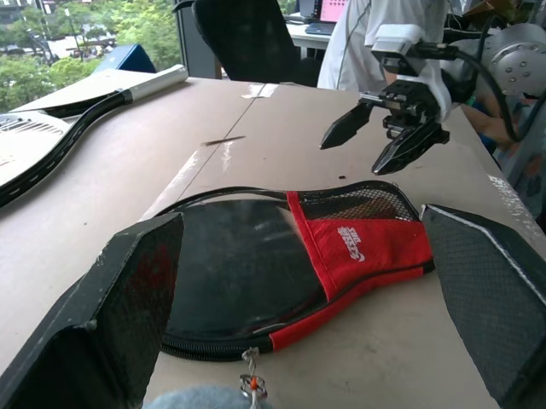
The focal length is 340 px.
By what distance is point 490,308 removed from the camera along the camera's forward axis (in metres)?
0.069

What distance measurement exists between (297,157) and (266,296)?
0.233 meters

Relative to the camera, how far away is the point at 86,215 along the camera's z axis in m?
0.327

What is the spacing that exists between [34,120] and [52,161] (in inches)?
5.77

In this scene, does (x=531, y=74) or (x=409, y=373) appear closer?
(x=409, y=373)

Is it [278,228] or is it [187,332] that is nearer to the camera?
[187,332]

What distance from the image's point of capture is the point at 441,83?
304 millimetres

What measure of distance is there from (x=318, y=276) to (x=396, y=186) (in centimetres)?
18.1

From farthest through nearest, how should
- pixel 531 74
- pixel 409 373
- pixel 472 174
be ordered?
pixel 472 174 → pixel 531 74 → pixel 409 373

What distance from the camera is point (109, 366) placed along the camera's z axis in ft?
0.199

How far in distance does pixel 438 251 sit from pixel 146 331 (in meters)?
0.076

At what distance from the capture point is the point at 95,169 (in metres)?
0.398

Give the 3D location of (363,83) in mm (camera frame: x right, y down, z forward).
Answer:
(265, -358, 975)

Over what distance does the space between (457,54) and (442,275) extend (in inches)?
10.75

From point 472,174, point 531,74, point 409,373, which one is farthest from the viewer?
point 472,174

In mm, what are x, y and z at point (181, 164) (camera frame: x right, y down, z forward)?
(-112, -50, 412)

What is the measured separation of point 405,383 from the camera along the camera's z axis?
8.04 inches

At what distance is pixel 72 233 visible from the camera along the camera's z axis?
0.304m

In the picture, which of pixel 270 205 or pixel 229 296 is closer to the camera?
pixel 229 296

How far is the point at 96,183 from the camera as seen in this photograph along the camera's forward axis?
0.373 metres

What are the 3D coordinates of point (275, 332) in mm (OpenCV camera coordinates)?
(2, 83, 219)

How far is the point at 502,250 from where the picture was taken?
0.067 metres

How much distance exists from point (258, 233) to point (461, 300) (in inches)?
9.05
